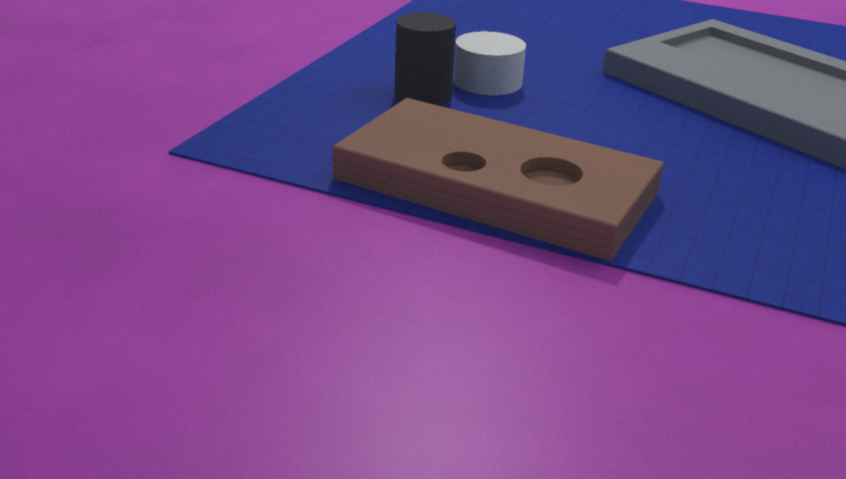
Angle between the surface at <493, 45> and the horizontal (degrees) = 0 degrees
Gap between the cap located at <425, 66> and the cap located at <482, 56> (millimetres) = 7 millimetres
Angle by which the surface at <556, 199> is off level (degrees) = 0 degrees
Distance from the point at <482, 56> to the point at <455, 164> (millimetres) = 82 millimetres
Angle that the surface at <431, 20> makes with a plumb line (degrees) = 90 degrees
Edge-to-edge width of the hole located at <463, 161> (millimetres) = 15 millimetres
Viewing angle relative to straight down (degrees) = 59 degrees
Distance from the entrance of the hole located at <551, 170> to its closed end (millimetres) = 5 millimetres
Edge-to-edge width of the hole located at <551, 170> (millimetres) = 20 millimetres
